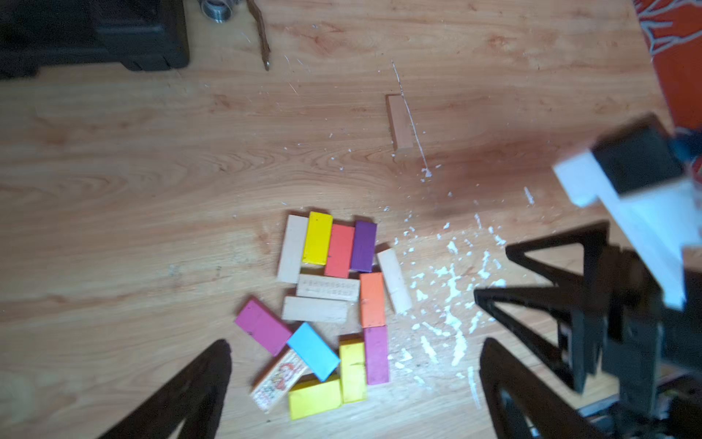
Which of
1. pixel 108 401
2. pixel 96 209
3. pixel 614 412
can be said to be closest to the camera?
pixel 108 401

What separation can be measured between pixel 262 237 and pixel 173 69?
0.232 m

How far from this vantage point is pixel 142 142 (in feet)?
0.978

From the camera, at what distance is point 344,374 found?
0.287 m

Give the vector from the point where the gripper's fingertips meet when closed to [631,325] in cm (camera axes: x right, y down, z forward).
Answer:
(16.9, 1.4, 5.5)

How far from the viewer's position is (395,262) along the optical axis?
318mm

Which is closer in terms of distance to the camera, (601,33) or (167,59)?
(167,59)

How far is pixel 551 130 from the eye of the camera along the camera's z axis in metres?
0.425

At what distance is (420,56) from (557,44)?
0.288 meters

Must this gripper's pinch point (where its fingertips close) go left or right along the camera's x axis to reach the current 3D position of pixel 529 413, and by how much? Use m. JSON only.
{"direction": "right", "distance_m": 0.046}

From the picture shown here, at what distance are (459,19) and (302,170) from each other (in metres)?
0.375

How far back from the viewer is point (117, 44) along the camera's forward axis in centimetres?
25.9

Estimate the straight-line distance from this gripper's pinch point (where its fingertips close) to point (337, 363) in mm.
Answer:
225

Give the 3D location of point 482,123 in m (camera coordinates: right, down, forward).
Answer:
(0.207, -0.135, 0.400)

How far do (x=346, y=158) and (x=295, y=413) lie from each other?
0.295m

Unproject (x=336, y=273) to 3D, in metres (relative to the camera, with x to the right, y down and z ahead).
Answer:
(-0.023, 0.071, 0.306)

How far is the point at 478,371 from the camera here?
9.1 centimetres

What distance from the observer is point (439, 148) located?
14.83 inches

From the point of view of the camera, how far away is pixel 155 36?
26.3 cm

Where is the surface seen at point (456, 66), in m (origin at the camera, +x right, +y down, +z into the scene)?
(0.169, -0.227, 0.408)

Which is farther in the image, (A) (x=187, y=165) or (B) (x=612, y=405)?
(B) (x=612, y=405)

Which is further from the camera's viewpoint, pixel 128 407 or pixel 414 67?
pixel 414 67

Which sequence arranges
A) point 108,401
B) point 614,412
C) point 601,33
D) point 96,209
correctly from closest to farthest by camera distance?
point 108,401 → point 96,209 → point 614,412 → point 601,33

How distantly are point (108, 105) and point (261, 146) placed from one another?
0.183m

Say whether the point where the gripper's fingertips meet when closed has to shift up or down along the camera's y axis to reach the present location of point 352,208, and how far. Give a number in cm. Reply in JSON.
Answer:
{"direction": "up", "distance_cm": 5.5}

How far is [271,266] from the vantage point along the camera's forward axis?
12.03 inches

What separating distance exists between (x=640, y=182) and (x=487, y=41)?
399mm
